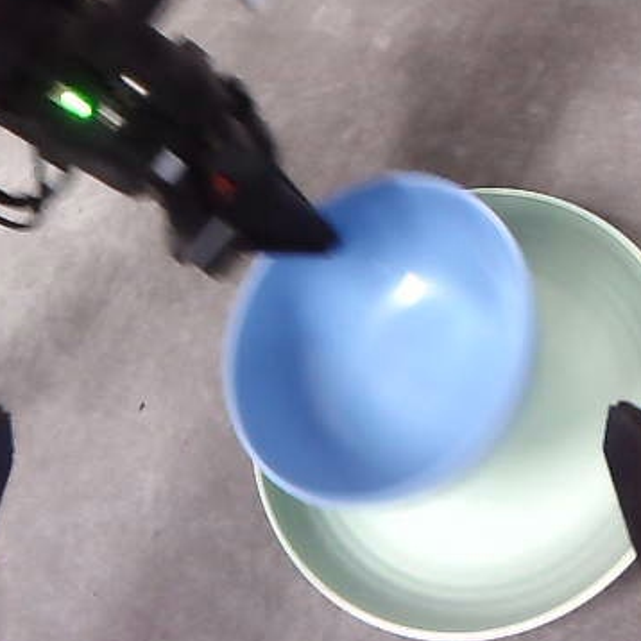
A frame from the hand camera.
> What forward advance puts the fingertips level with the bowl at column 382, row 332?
Approx. 0.226 metres.
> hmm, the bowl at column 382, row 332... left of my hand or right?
Right.
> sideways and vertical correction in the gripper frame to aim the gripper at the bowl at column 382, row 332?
Right: 0.034 metres and down: 0.104 metres.
